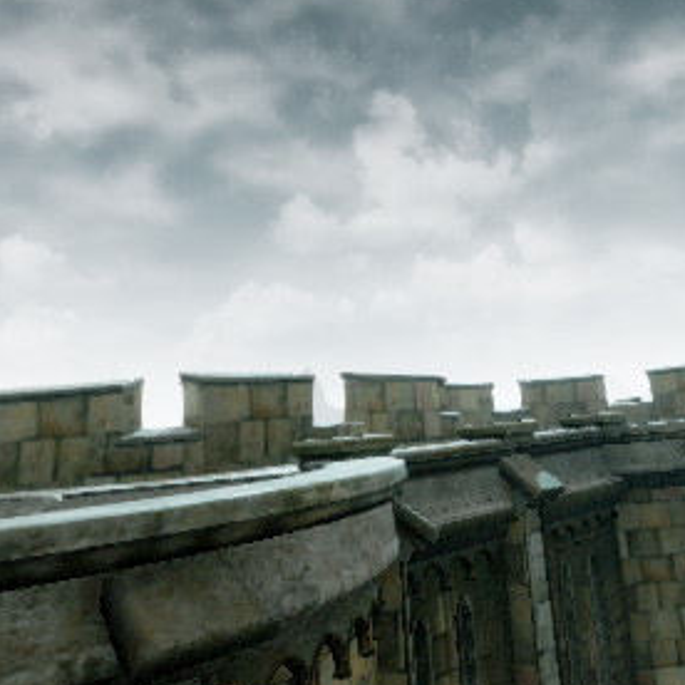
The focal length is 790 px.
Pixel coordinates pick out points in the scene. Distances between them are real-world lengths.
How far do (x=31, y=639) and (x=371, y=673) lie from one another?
401 cm

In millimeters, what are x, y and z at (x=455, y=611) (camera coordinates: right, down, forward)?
(1605, 3452, 11575)

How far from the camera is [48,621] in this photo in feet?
15.8

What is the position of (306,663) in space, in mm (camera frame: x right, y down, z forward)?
(-194, 2199, 6407)

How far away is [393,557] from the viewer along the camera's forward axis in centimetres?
779

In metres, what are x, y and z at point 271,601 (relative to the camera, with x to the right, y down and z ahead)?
(-0.41, 1.62, 5.81)

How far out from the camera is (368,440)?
1020cm

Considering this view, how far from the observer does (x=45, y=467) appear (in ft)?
43.4

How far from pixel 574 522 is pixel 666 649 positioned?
2917 millimetres

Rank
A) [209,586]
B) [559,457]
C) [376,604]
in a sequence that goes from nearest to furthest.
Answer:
[209,586] < [376,604] < [559,457]

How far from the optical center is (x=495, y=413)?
23.3 m

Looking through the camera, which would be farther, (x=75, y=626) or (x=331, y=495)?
(x=331, y=495)

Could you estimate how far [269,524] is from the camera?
18.9 feet

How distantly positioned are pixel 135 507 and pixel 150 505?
0.11m

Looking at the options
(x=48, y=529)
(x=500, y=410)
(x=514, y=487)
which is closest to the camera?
(x=48, y=529)

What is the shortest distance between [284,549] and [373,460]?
3290 mm

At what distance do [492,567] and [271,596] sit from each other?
7.03 m

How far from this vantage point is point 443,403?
18577 mm

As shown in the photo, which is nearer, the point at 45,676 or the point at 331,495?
the point at 45,676

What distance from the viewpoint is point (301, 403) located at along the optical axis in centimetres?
1478

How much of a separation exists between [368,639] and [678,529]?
936 cm

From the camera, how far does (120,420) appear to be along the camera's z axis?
1308cm
